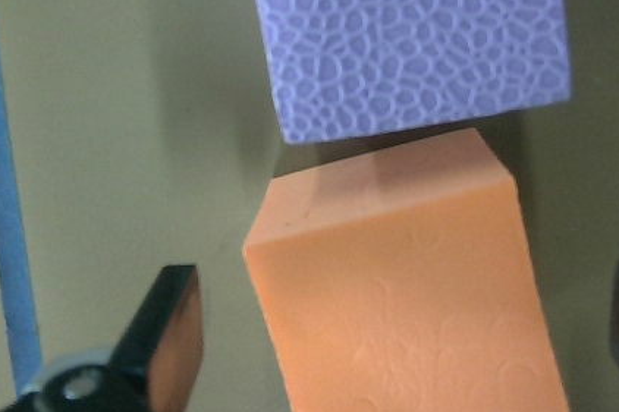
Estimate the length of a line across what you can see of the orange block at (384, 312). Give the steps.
Actual size ≈ 5.7 cm
Opposite edges: (273, 340), (532, 275)
Size in the image = √((532 - 273)² + (340 - 275)²) = 267 px
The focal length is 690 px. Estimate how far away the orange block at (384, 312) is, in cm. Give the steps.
Depth = focal length × actual size / size in the image = 690 × 5.7 / 267 = 14.7 cm
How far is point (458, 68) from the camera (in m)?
0.134
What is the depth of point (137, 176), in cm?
20.4
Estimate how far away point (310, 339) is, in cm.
14.9
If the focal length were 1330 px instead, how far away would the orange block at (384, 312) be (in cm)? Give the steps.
Depth = focal length × actual size / size in the image = 1330 × 5.7 / 267 = 28.4 cm
